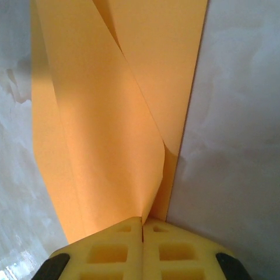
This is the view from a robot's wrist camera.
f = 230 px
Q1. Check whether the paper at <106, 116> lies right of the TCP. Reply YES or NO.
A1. NO

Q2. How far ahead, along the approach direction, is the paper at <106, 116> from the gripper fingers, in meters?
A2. Approx. 0.014 meters

